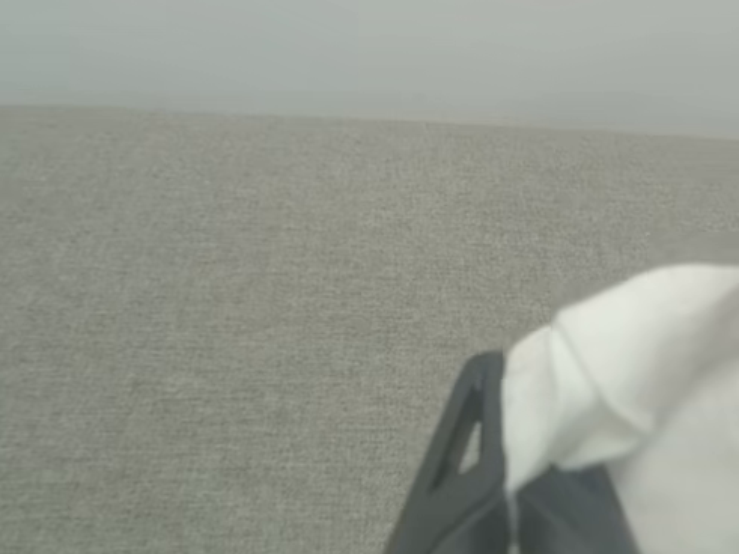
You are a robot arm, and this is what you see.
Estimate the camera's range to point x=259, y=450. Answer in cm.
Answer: 22.3
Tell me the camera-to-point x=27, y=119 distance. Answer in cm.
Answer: 41.9
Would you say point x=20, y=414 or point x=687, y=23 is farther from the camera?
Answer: point x=687, y=23
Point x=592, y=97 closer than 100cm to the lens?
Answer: Yes
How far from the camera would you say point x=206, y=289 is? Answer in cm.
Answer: 28.3
